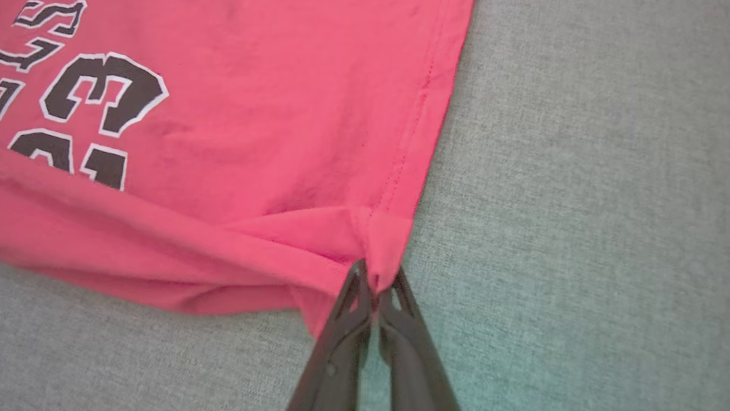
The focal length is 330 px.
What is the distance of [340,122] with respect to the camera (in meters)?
0.156

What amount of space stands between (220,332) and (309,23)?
0.160 m

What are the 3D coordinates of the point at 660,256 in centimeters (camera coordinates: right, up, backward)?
(12.2, -2.1, -13.0)

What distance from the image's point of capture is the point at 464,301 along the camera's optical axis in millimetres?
131

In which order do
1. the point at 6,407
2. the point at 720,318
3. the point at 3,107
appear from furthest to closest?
the point at 3,107 > the point at 6,407 > the point at 720,318

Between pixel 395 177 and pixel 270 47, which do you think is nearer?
pixel 395 177

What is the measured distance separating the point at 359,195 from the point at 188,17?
149 millimetres

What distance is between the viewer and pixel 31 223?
147mm

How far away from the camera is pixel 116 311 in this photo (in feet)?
0.477

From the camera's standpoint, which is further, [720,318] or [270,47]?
[270,47]

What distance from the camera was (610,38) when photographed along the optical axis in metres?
0.175

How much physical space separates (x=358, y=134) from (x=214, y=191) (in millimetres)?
69

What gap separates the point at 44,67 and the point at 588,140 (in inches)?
11.62

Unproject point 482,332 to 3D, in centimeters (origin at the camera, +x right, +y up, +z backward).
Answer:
(4.6, -5.0, -12.6)

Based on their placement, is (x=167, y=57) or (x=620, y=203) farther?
(x=167, y=57)

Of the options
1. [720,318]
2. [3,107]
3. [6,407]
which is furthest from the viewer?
[3,107]

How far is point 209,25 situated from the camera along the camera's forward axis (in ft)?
0.630

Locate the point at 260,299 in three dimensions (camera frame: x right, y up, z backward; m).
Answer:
(-0.044, -0.039, -0.137)

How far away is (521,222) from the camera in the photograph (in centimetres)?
14.0

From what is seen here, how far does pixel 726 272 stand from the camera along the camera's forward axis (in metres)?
0.126

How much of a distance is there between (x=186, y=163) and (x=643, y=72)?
8.83 inches

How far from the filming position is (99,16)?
0.206 metres

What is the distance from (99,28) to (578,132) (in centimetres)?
26.7
